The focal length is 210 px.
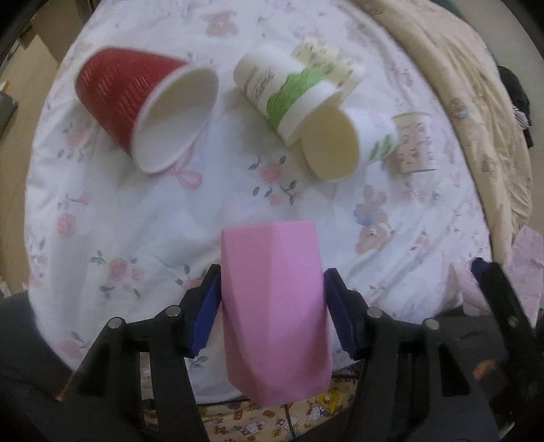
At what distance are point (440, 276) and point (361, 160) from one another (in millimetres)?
243

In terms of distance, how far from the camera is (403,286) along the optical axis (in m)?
0.216

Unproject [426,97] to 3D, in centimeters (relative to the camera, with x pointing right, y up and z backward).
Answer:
(28.7, 22.6, -26.5)

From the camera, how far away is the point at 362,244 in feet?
0.673

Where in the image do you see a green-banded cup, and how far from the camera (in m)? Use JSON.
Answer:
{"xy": [282, 88], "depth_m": 0.137}

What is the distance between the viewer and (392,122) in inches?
6.72

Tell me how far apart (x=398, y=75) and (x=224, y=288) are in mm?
403

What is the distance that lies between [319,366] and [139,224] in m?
0.159

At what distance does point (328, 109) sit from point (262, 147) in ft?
0.229

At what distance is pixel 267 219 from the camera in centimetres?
18.3

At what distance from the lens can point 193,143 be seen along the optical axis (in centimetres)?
16.5

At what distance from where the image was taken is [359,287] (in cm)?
19.9

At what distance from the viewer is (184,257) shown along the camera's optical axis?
0.508ft

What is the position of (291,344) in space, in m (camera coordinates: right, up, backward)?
(0.009, -0.060, -0.087)

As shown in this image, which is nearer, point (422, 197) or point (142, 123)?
point (142, 123)

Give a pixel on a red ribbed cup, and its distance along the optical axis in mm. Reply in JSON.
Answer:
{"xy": [136, 102], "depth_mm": 83}

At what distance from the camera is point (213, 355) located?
14.7 cm

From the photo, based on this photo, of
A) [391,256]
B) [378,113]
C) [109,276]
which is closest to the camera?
[109,276]

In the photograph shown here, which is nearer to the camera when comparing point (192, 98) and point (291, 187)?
point (192, 98)

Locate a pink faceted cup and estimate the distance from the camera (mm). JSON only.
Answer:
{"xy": [275, 306], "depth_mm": 90}
